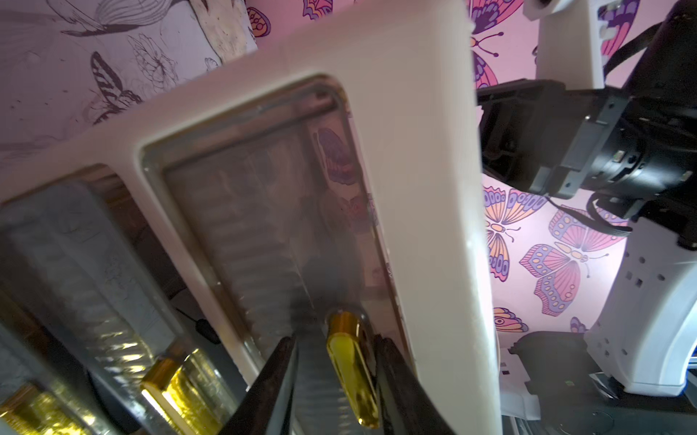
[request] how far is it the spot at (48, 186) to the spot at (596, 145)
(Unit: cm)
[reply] 26.8 centimetres.
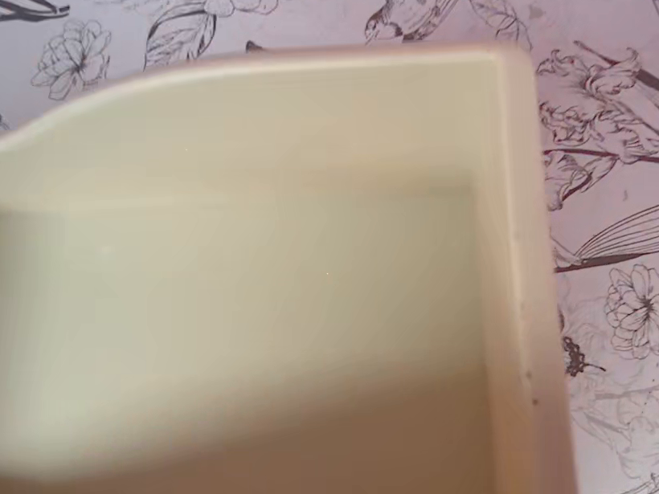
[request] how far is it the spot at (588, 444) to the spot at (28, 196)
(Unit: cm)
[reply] 32.5 centimetres.
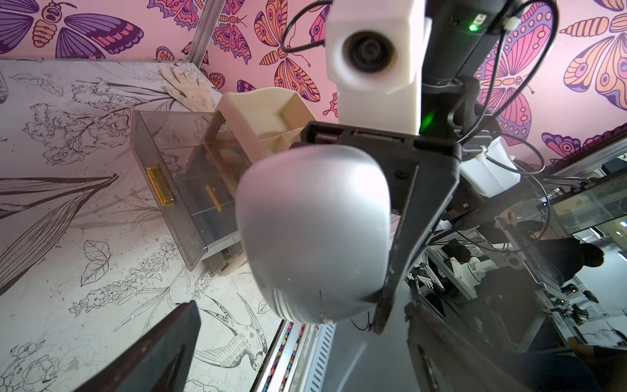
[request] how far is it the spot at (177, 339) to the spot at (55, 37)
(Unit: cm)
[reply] 71.0 centimetres.
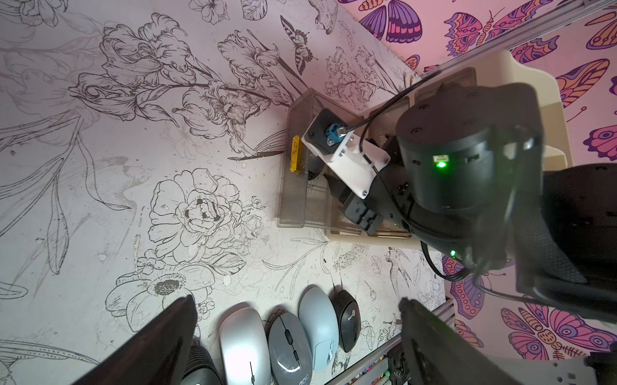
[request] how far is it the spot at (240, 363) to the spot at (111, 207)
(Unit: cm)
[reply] 21.2 centimetres.
